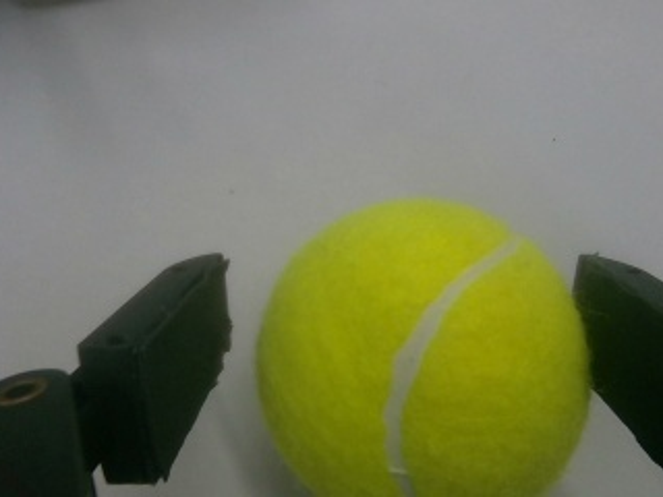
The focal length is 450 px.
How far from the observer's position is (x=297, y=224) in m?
0.16

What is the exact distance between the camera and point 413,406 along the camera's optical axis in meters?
0.06

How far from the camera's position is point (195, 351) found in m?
0.08

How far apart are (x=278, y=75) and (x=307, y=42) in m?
0.03

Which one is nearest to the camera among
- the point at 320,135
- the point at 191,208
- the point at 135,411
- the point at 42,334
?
the point at 135,411

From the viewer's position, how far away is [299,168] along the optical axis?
0.18 m

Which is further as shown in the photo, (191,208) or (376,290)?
(191,208)

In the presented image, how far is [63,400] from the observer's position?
0.191 ft

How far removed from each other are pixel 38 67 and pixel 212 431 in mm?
190

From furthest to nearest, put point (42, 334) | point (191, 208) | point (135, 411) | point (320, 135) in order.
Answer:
point (320, 135) → point (191, 208) → point (42, 334) → point (135, 411)

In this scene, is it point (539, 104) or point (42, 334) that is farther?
point (539, 104)

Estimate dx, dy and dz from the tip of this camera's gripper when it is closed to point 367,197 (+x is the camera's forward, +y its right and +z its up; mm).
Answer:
(58, -2, 26)

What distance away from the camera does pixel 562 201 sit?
0.554 ft

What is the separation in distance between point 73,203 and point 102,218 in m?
0.01

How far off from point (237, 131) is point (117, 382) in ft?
0.48

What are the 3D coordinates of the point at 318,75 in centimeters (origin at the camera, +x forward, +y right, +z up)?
(21.2, -0.6, 8.1)

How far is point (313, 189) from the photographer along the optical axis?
0.566 feet

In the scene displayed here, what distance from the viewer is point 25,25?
0.764ft

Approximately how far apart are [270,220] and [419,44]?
0.434 ft

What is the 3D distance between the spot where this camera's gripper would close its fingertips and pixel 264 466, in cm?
6.1

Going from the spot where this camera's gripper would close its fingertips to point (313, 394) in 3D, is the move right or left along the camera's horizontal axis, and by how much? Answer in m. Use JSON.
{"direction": "left", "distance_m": 0.018}

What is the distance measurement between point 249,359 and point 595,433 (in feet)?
0.33

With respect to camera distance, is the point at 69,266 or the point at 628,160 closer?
the point at 69,266

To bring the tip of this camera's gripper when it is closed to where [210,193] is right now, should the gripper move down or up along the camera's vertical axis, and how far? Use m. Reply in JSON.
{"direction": "up", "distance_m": 0.027}

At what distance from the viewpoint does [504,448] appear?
5.9cm

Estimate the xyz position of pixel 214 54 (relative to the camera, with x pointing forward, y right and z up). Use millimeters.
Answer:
(221, -56, 94)

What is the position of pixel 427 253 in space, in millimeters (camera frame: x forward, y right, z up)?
(66, 14, -1)
